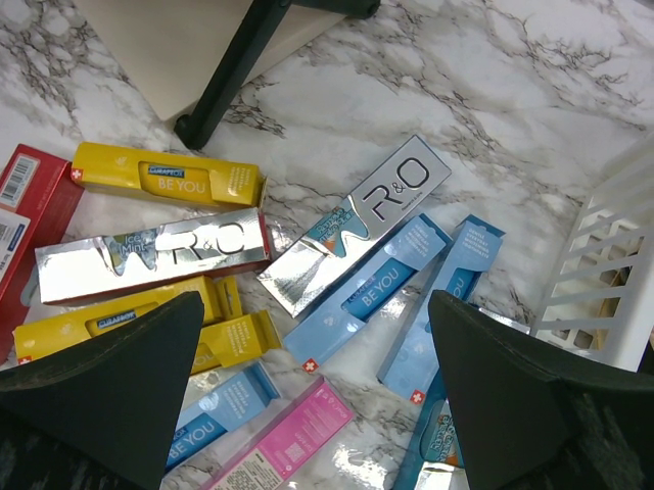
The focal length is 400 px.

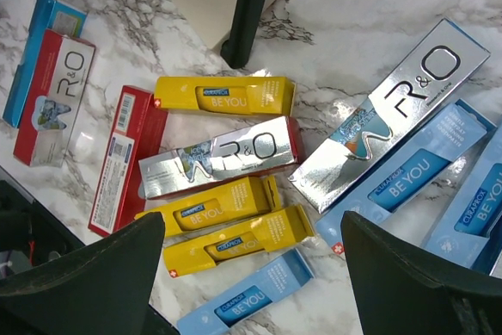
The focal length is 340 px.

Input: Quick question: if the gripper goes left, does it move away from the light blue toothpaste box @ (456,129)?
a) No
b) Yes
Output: b
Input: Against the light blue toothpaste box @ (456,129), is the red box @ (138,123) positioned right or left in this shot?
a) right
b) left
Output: b
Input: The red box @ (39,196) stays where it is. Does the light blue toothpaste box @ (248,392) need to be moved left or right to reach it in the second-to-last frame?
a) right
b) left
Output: b
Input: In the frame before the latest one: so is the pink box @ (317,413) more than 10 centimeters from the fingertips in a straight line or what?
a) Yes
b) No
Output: a
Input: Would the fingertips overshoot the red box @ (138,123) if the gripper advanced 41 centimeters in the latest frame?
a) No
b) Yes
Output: b
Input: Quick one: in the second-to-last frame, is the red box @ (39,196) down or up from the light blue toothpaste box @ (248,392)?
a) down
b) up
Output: b
